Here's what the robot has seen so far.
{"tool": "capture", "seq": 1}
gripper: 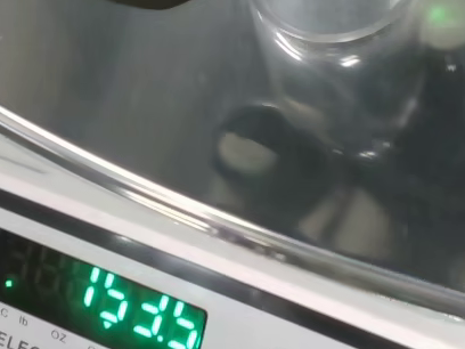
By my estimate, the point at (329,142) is 7.0 in from the camera.
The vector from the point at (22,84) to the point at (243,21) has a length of 2.5 in.
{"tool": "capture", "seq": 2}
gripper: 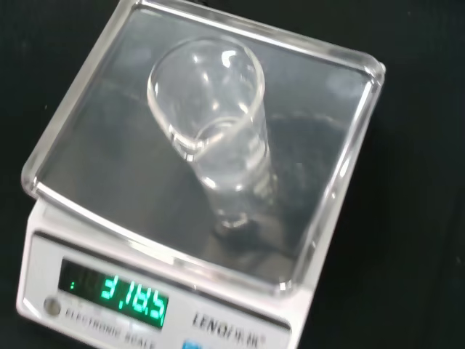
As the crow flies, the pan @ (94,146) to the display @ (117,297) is 3.9 in.
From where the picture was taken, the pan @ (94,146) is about 11.2 in away.
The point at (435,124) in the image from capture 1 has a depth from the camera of 6.8 in.
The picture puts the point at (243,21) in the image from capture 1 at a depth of 7.5 in.
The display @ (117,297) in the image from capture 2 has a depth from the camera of 11.3 in.
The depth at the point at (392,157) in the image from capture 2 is 13.2 in.
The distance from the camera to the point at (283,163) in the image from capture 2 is 10.6 in.
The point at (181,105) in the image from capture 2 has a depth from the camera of 11.2 in.
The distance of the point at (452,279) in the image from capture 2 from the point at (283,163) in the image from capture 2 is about 5.8 in.
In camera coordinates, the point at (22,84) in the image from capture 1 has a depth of 7.7 in.
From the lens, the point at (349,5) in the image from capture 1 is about 7.3 in away.
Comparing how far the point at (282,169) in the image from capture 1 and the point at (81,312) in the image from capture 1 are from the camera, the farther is the point at (81,312) in the image from capture 1.
